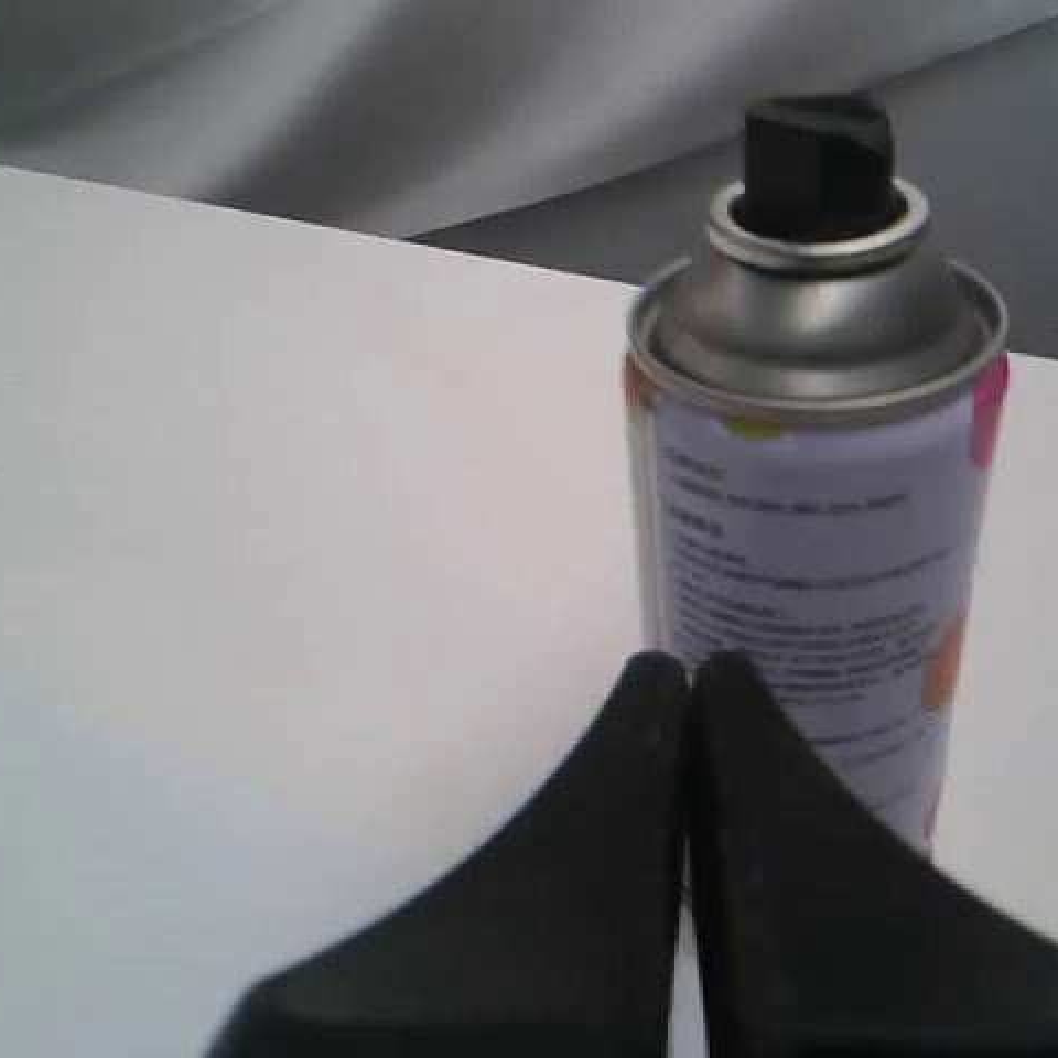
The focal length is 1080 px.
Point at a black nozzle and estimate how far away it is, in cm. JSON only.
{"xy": [818, 153], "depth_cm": 14.3}
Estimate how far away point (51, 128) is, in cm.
88.8
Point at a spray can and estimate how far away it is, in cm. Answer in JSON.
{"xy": [818, 362], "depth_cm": 14.6}
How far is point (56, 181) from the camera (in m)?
0.578
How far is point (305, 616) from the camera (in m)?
0.305
